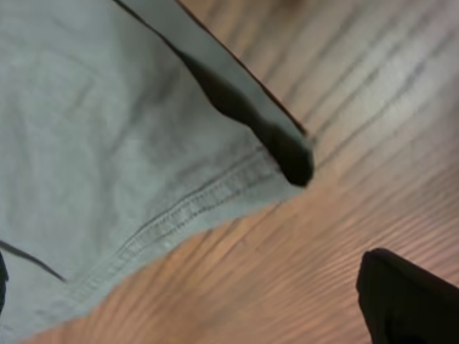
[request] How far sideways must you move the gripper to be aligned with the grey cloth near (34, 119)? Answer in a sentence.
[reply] The left/right displacement of the grey cloth relative to the tool tip is 6.6 centimetres to the left.
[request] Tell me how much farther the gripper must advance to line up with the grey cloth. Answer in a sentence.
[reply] In the pointing direction, the distance still to close between the jaws and the grey cloth is 8.9 centimetres.
